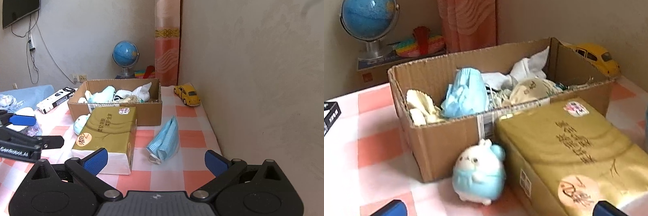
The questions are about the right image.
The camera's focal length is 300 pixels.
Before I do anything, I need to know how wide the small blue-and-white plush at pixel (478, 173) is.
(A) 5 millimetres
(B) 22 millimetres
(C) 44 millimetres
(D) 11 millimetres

C

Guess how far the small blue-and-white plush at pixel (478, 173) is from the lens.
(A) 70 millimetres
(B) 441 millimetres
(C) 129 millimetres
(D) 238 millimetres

D

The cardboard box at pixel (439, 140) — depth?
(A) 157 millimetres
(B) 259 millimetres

B

